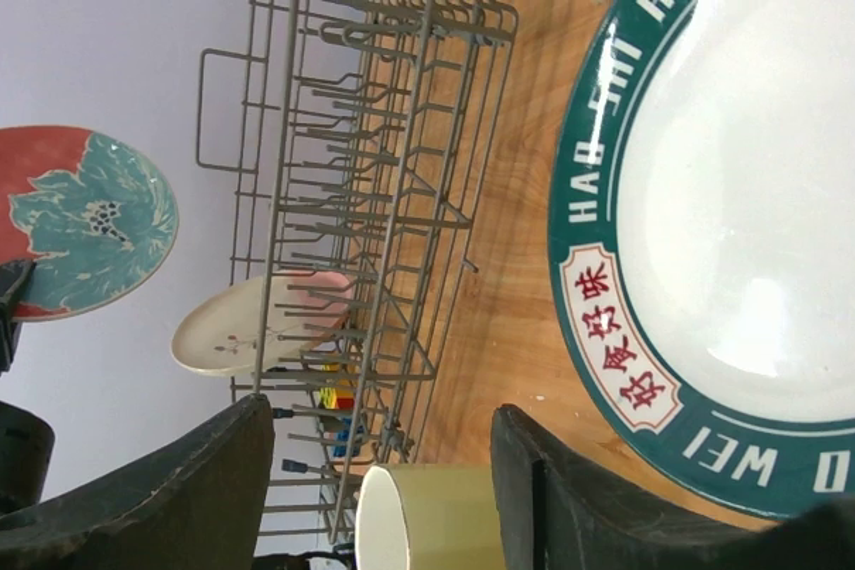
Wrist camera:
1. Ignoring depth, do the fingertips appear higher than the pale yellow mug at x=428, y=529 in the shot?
Yes.
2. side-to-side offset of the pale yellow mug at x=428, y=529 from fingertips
Right 17 mm.
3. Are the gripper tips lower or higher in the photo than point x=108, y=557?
Higher.
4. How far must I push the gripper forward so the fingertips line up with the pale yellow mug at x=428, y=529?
25 mm.
